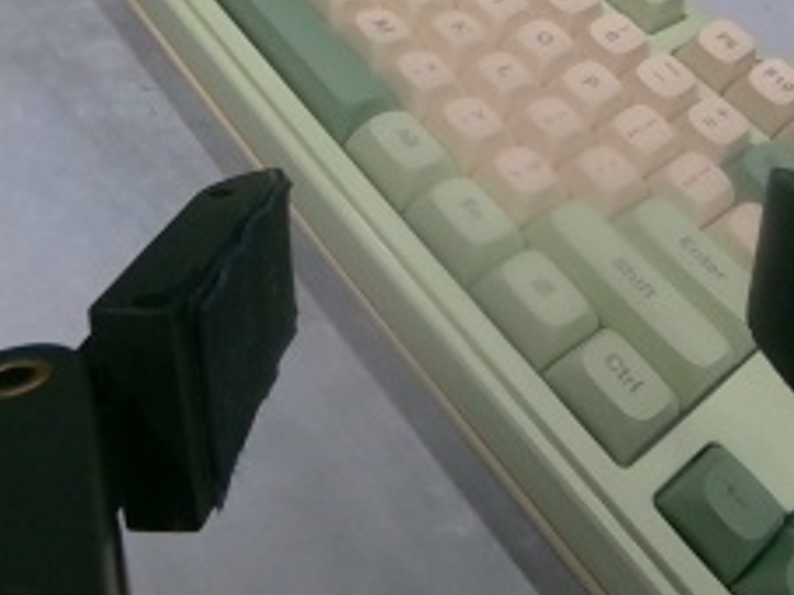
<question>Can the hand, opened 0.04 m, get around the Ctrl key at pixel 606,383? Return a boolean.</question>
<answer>true</answer>
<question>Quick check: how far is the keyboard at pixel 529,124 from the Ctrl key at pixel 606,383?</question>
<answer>Close to 0.069 m.</answer>
